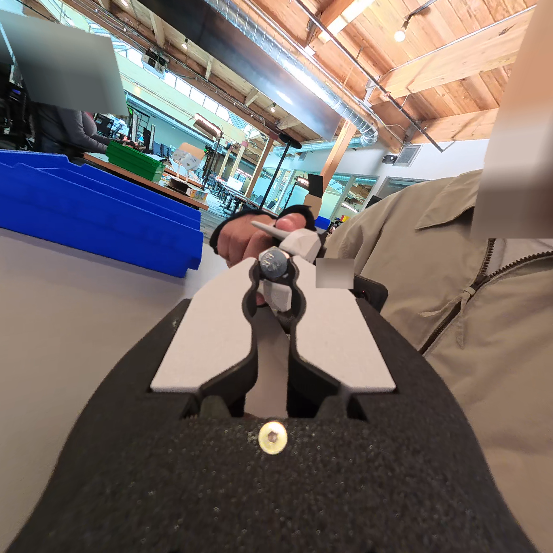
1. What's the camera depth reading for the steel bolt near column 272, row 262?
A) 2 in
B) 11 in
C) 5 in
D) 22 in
C
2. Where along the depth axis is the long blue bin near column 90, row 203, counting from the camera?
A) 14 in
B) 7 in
A
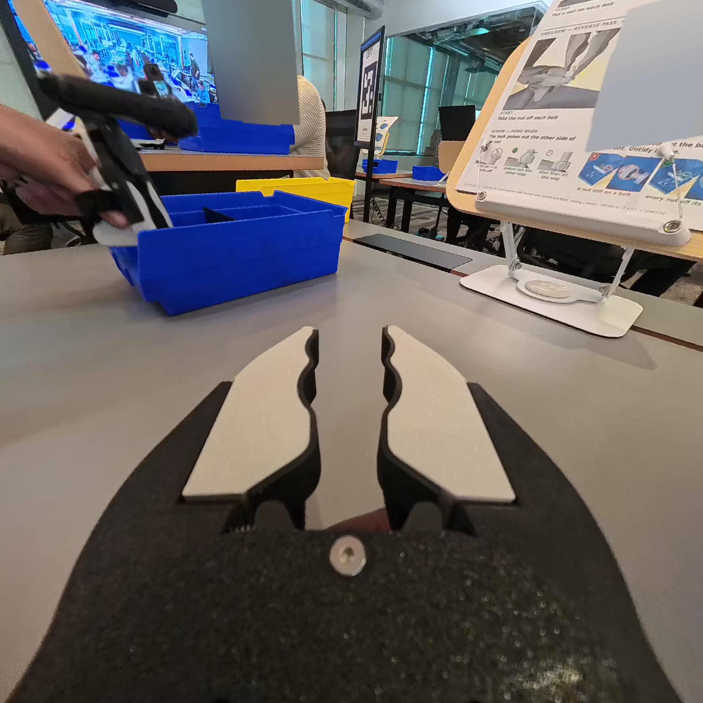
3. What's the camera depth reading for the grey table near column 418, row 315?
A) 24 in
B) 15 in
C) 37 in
B
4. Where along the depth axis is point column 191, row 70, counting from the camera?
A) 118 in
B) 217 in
A
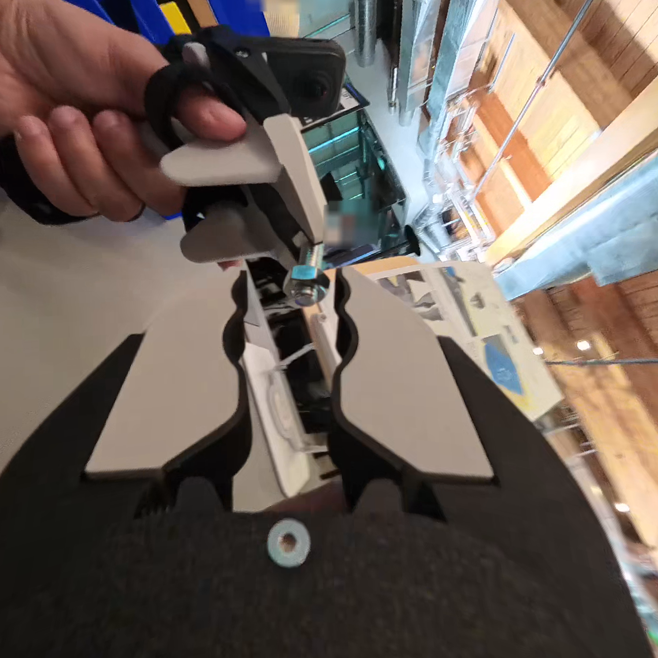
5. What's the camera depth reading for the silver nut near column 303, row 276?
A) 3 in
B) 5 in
B
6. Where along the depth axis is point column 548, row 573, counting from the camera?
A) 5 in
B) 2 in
B
